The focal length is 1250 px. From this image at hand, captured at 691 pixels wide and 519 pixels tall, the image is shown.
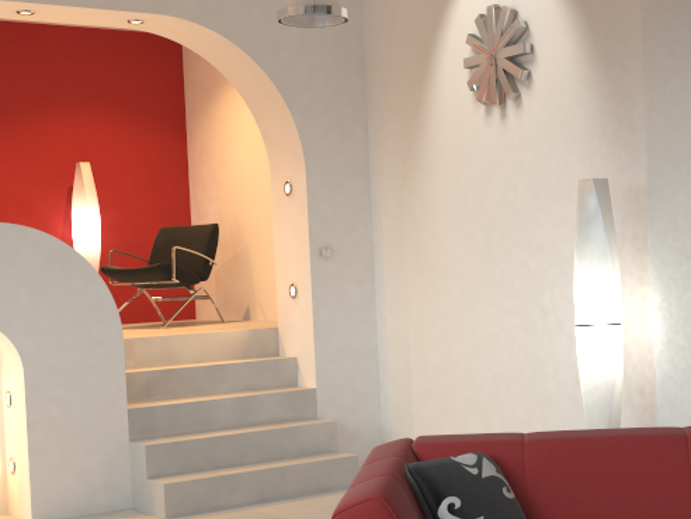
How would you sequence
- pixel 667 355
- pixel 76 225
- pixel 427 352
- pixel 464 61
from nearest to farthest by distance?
pixel 667 355
pixel 464 61
pixel 427 352
pixel 76 225

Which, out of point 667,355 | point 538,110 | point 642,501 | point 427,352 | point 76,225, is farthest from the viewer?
point 76,225

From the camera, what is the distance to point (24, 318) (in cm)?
743

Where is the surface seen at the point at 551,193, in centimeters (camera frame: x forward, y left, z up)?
(699, -116, 37)

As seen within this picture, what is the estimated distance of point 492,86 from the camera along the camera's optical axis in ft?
24.0

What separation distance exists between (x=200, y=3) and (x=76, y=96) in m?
3.02

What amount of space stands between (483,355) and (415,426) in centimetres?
94

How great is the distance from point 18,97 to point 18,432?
3.83 m

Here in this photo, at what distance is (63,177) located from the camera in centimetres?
1067

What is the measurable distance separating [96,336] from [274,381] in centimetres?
137

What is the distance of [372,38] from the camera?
28.0 feet

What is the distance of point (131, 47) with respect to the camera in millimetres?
11003

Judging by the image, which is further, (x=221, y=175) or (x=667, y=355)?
(x=221, y=175)

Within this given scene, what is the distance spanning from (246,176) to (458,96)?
9.72ft

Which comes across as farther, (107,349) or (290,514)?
(107,349)

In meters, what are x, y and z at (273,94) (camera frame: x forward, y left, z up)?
(8.39, 0.47, 1.08)

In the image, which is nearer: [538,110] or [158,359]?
[538,110]

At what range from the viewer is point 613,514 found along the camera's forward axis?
433 centimetres

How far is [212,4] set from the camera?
8090 mm

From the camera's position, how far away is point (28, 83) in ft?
34.6

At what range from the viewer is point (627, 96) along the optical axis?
6.43 m

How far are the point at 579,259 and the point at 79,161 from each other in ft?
19.0

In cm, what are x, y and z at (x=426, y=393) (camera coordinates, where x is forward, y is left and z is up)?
(815, -53, -88)
